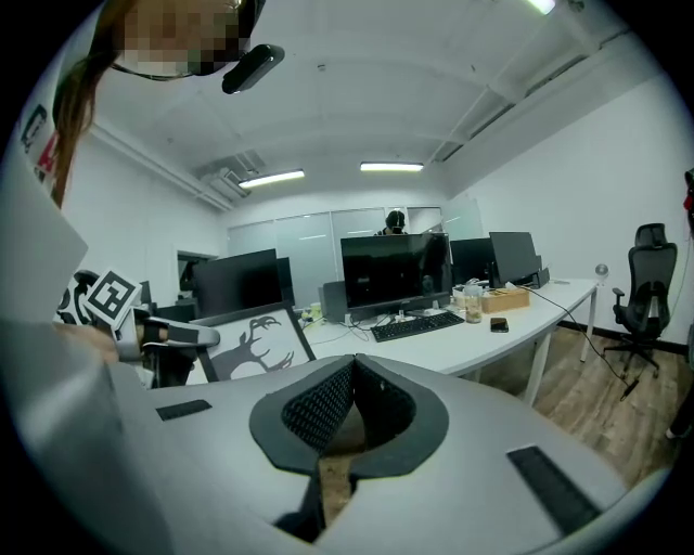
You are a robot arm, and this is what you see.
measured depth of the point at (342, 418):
8.3 centimeters
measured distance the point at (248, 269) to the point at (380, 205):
325.6 centimeters
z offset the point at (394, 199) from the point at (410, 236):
261.9 centimeters
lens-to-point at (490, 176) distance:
228.9 centimeters
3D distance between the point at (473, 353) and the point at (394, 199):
364.6 centimeters
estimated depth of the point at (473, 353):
41.7 centimeters
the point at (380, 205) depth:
341.7 centimeters
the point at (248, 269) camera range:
76.8 centimeters
